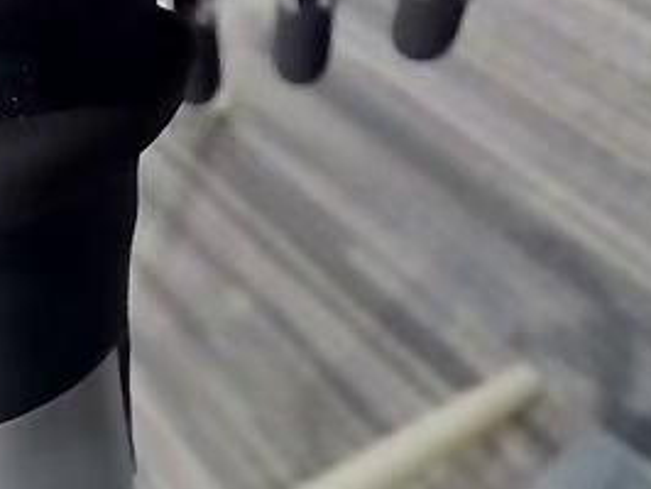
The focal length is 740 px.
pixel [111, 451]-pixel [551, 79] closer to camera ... Pixel [111, 451]
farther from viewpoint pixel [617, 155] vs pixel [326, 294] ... Pixel [326, 294]
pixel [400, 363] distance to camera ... 639 millimeters
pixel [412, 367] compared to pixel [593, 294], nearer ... Pixel [593, 294]
